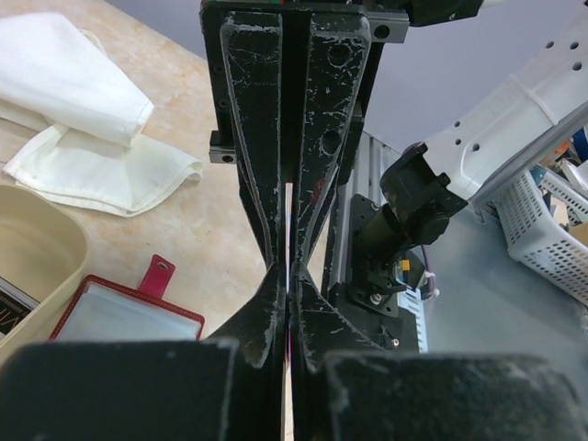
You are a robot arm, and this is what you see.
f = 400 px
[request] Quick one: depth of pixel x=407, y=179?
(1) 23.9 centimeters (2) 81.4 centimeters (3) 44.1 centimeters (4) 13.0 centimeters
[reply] (3) 44.1 centimeters
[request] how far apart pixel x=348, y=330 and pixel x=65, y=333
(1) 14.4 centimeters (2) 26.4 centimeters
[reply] (2) 26.4 centimeters
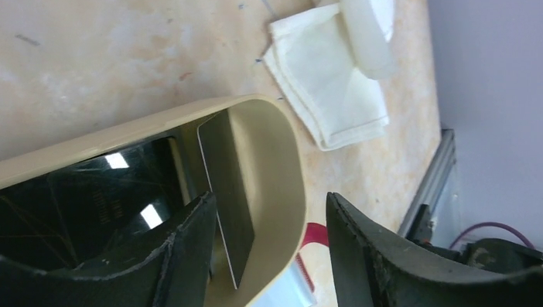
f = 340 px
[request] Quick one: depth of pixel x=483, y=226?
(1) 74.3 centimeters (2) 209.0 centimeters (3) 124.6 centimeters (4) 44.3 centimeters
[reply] (1) 74.3 centimeters
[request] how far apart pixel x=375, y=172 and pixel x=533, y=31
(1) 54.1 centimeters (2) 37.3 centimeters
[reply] (2) 37.3 centimeters
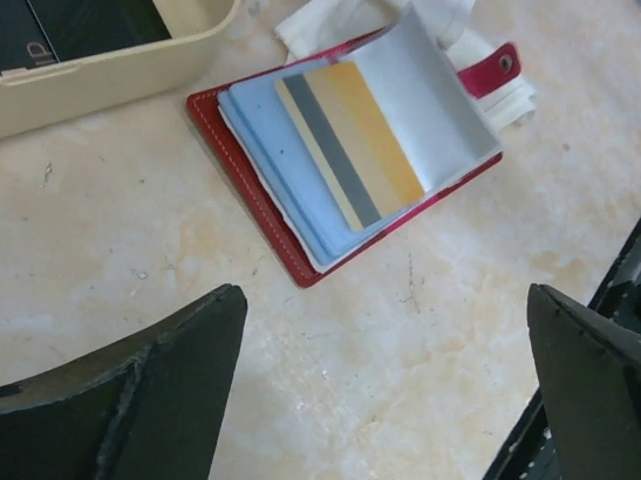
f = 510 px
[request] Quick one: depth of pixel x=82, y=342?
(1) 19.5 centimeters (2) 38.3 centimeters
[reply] (1) 19.5 centimeters
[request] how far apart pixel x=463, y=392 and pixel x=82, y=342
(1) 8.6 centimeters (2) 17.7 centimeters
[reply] (2) 17.7 centimeters
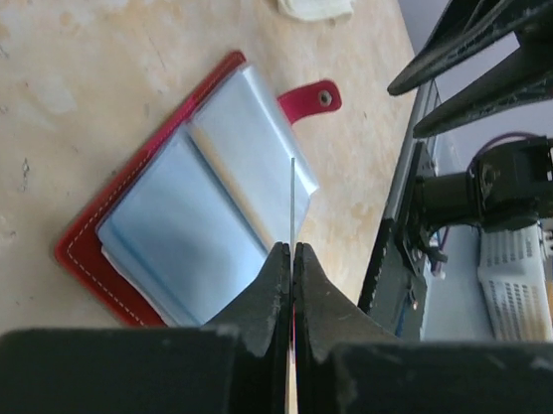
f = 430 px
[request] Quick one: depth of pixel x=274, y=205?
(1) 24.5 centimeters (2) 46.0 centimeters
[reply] (1) 24.5 centimeters
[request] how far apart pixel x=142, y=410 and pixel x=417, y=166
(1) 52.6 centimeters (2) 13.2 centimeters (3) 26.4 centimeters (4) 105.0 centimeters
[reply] (1) 52.6 centimeters
